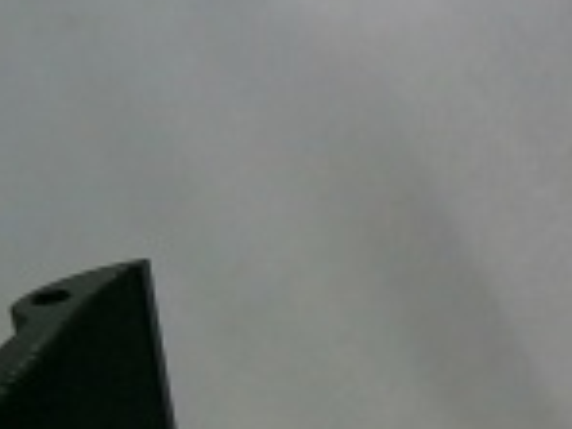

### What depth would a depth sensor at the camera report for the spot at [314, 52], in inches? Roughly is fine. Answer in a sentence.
The spot at [314, 52] has a depth from the camera of 9 inches.

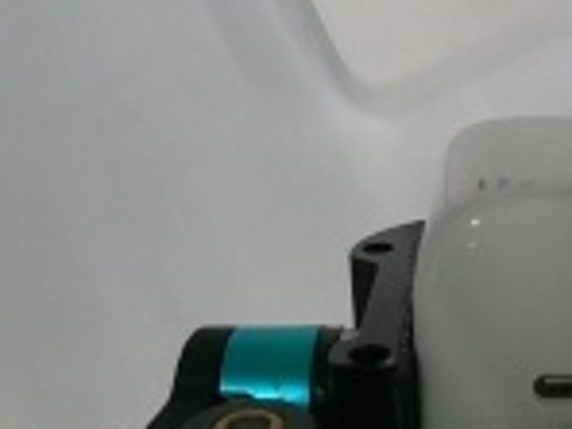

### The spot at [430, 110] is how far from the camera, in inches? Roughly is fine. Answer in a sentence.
As far as I can tell, the spot at [430, 110] is 9 inches from the camera.

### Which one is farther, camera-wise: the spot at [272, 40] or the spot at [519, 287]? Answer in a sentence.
For the spot at [272, 40] versus the spot at [519, 287], the deeper object is the spot at [272, 40].

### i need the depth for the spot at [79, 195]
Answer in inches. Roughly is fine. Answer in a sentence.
As far as I can tell, the spot at [79, 195] is 9 inches from the camera.

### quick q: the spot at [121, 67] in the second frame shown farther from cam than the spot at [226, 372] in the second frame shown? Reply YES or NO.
YES.

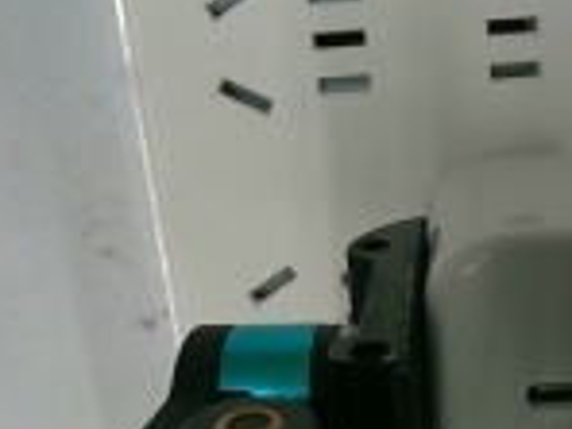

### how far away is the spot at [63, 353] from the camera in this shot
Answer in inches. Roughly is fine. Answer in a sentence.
In camera coordinates, the spot at [63, 353] has a depth of 7 inches.

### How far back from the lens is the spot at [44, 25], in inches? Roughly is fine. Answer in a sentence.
The range from the camera to the spot at [44, 25] is 6 inches.

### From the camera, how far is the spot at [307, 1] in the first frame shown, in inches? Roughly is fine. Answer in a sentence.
The spot at [307, 1] in the first frame shown sits 9 inches from the camera.

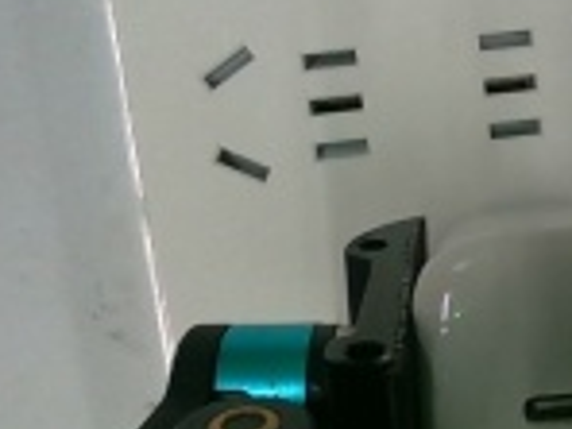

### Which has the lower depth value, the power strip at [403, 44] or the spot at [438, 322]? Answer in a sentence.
Weighing the power strip at [403, 44] against the spot at [438, 322] for camera distance, the nearer is the spot at [438, 322].

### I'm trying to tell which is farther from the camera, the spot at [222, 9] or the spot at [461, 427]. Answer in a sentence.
From the camera's viewpoint, the farther of the spot at [222, 9] and the spot at [461, 427] is the spot at [222, 9].

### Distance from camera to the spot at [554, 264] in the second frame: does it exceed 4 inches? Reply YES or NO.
NO.

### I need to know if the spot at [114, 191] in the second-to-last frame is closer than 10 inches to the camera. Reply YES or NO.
YES.

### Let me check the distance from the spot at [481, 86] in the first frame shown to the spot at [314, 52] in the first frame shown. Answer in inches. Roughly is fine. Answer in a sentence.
The distance separating the spot at [481, 86] in the first frame shown and the spot at [314, 52] in the first frame shown is roughly 2 inches.

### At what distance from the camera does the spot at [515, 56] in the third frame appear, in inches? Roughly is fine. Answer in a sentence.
Measured from the camera, the spot at [515, 56] in the third frame is 5 inches away.

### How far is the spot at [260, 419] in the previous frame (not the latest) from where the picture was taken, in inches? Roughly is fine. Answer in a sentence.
The spot at [260, 419] in the previous frame (not the latest) lies at roughly 3 inches from the camera.

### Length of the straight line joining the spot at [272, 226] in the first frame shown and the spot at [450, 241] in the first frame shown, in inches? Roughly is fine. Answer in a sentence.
A straight line from the spot at [272, 226] in the first frame shown to the spot at [450, 241] in the first frame shown would be 2 inches long.

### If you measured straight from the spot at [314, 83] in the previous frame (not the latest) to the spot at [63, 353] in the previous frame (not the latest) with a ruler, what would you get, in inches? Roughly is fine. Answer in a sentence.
The vector from the spot at [314, 83] in the previous frame (not the latest) to the spot at [63, 353] in the previous frame (not the latest) has a length of 3 inches.

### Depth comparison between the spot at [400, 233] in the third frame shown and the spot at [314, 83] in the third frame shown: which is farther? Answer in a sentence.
Seen from the camera, of the spot at [400, 233] in the third frame shown and the spot at [314, 83] in the third frame shown the further one is the spot at [314, 83] in the third frame shown.

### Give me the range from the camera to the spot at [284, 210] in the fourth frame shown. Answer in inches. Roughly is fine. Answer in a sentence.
The distance between the lens and the spot at [284, 210] in the fourth frame shown is 5 inches.

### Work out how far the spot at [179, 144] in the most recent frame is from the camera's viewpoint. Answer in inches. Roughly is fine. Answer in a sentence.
The estimated depth of the spot at [179, 144] in the most recent frame from the camera is 5 inches.

